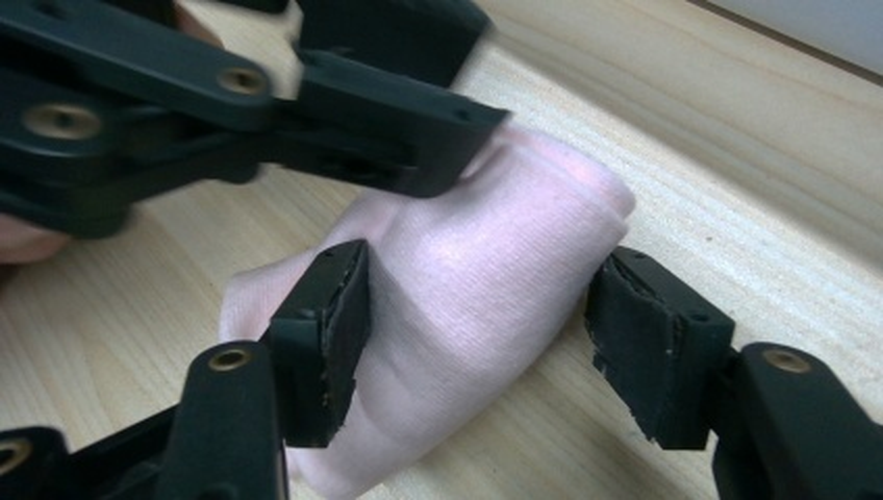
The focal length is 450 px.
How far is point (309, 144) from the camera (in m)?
0.077
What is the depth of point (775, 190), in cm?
10.9
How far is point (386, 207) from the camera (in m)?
0.092
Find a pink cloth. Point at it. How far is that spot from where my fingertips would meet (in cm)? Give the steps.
Where the fingertips would meet: at (476, 276), depth ≈ 11.2 cm
Pink cloth: at (488, 253), depth ≈ 7.8 cm
Ahead = object depth − fingertip depth = 7.8 − 11.2 = -3.4 cm
Right of the fingertips ≈ -0.1 cm
Down from the fingertips ≈ -0.6 cm
Straight-line distance = √(ahead² + right² + down²) = √((-3.4)² + (-0.1)² + (-0.6)²) = 3.5 cm
